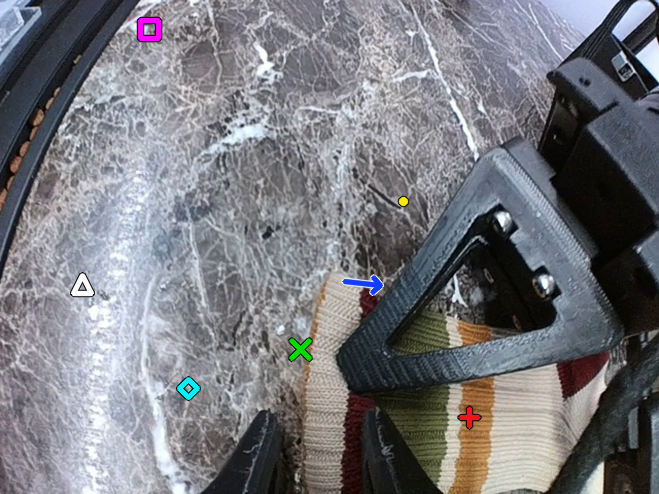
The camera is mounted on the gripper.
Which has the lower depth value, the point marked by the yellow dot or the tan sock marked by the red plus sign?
The tan sock marked by the red plus sign.
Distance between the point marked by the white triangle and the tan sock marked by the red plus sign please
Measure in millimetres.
149 mm.
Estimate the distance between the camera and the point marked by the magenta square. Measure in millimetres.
146 mm.
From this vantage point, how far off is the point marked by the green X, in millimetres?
115 mm.
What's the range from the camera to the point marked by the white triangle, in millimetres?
100 mm.
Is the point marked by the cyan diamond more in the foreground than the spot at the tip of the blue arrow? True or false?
True.
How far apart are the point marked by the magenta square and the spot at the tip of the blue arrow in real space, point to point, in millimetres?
172 mm.
